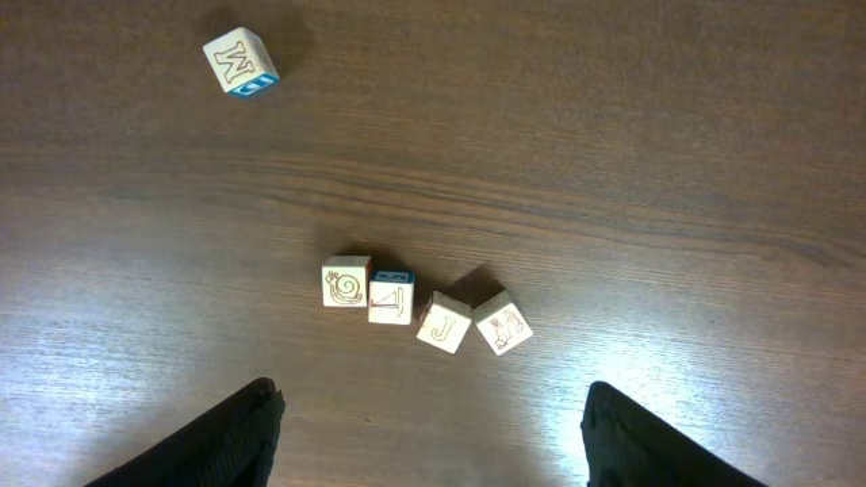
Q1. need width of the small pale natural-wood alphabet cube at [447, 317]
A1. 3.3 cm

